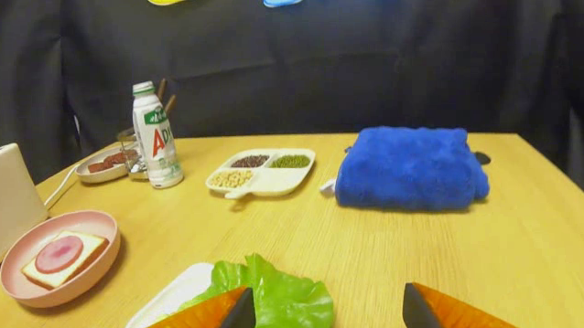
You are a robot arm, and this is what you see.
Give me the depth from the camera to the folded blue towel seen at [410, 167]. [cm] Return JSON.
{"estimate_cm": 34.2}
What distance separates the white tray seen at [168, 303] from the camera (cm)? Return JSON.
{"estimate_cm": 23.1}
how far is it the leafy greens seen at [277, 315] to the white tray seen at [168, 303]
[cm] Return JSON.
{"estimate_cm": 12.1}
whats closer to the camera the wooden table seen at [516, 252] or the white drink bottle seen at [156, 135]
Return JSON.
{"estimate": "wooden table"}
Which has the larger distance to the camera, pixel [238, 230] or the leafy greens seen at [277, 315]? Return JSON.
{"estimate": "pixel [238, 230]"}
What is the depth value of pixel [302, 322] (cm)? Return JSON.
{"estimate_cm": 17.6}
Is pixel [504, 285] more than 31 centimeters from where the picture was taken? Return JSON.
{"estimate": false}
